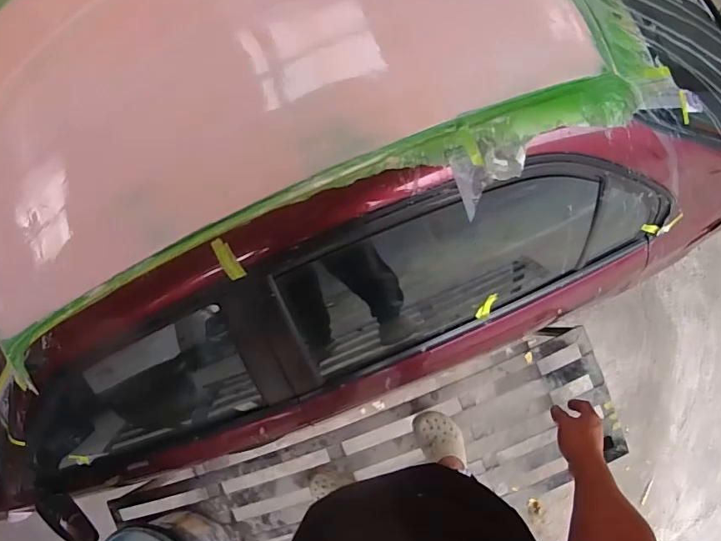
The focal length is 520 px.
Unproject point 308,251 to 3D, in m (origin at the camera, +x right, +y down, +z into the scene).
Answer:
(-0.084, -0.031, 0.822)

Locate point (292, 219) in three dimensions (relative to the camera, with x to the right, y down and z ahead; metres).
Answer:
(-0.106, -0.080, 0.800)

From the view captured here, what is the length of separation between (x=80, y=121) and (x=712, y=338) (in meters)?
2.682

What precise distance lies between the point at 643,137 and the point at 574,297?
52.8cm

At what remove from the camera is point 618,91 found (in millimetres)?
810

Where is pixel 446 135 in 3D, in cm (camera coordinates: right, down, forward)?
(13.8, -21.1, 78.6)

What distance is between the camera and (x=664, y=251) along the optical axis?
3.941 feet

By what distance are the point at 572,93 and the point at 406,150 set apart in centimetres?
31.2

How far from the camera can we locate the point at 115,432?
1502mm

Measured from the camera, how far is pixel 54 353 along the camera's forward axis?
33.92 inches

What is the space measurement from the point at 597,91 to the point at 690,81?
0.381 meters

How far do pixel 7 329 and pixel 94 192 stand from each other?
18.14 inches

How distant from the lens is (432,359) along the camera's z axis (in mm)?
1406

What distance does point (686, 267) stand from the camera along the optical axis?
2150mm

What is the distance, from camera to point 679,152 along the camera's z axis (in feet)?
3.056

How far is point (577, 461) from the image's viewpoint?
55.8 cm

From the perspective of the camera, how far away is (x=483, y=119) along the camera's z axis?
0.788 m
